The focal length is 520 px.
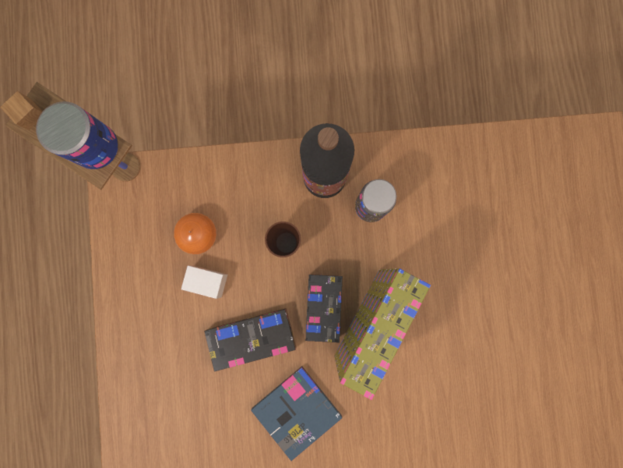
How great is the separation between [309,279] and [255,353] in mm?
181

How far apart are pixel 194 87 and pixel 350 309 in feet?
3.537

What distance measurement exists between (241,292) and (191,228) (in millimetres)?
166

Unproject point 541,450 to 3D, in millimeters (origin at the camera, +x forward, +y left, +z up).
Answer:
(1019, -452, -425)

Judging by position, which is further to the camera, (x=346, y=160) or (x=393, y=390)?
(x=393, y=390)

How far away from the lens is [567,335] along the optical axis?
1.035 metres

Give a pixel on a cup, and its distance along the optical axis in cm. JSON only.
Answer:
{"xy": [283, 239], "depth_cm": 105.0}

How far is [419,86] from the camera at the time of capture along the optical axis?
175.4 centimetres

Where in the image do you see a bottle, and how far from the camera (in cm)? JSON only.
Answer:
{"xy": [326, 159], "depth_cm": 79.1}

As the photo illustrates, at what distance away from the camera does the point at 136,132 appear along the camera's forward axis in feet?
5.747

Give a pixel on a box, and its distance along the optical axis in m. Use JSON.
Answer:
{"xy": [204, 281], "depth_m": 0.994}

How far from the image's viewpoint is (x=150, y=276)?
3.449 ft

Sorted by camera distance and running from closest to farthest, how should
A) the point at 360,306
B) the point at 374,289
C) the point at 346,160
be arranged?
the point at 346,160, the point at 374,289, the point at 360,306

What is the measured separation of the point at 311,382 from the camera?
3.319ft

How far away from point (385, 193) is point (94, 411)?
1.309 meters

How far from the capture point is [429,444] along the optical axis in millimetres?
1022

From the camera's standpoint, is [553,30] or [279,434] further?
[553,30]

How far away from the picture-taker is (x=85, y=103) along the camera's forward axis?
1.761m

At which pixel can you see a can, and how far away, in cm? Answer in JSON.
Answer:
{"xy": [76, 136], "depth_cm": 70.4}

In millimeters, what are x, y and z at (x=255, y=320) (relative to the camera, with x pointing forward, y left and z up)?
(1004, 108, -168)

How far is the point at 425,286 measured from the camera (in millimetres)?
789
